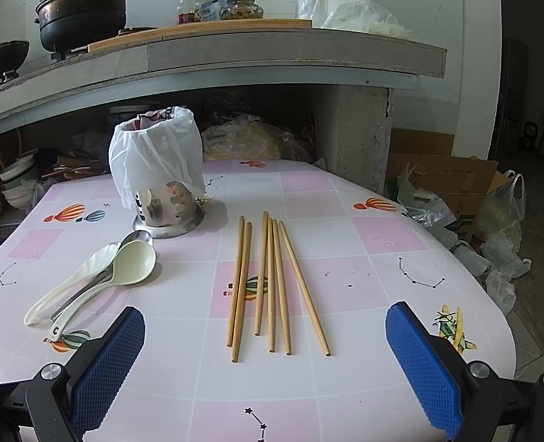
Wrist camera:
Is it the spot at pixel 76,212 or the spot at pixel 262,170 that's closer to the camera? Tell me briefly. The spot at pixel 76,212 sits closer.
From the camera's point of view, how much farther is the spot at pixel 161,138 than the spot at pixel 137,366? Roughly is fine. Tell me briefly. It's 5 in deeper.
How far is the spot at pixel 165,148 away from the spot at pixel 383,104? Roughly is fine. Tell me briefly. My estimate is 19 in.
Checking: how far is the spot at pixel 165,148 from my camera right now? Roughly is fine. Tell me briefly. Around 14 in.
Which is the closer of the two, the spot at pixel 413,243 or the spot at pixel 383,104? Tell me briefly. The spot at pixel 413,243.
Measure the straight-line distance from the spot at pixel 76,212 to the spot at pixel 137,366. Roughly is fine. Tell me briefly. Around 16 in.
